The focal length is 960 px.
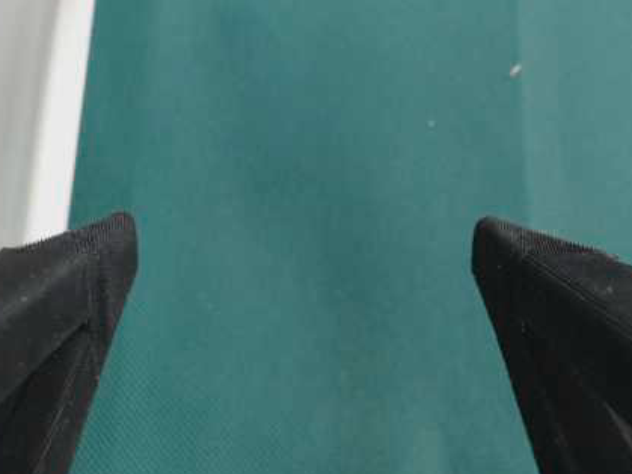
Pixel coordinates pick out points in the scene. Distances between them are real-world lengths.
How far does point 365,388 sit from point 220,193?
70mm

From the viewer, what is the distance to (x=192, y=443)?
0.259 metres

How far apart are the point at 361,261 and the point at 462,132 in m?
0.054

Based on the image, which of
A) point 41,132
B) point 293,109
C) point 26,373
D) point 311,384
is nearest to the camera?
point 26,373

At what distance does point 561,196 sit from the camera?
0.295 meters

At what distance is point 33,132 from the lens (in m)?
0.243

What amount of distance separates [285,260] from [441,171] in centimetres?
5.6

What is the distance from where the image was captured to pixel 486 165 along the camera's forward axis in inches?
11.64

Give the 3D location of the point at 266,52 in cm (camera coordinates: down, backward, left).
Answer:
(-5.8, -30.0, 1.6)

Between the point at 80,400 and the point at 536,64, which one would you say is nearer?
the point at 80,400

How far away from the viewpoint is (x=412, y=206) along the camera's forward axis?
28.9 centimetres

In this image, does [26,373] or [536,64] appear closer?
[26,373]

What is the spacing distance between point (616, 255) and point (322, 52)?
10.9 cm

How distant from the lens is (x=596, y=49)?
1.029 ft

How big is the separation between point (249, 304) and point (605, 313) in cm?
17.1

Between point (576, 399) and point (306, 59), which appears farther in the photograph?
point (306, 59)

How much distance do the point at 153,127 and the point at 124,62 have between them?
0.94 inches

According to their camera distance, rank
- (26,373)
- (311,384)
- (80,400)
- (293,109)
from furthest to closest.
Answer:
(293,109) > (311,384) > (80,400) > (26,373)

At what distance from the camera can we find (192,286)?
0.894 feet

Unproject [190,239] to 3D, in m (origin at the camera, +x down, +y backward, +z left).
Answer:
(0.001, -0.277, 0.036)

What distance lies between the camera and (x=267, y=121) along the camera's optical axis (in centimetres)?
29.2

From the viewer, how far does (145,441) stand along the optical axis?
0.257 metres

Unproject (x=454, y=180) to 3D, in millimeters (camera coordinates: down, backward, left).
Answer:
(-17, -293, -42)
